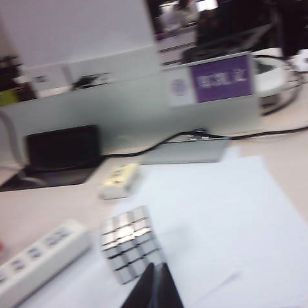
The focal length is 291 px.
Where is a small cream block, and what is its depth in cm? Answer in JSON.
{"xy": [118, 181], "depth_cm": 53.6}
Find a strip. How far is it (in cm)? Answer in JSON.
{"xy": [30, 259], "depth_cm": 39.1}
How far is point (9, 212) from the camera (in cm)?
59.8
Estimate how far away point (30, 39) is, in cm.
89.0
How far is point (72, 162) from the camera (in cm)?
73.6
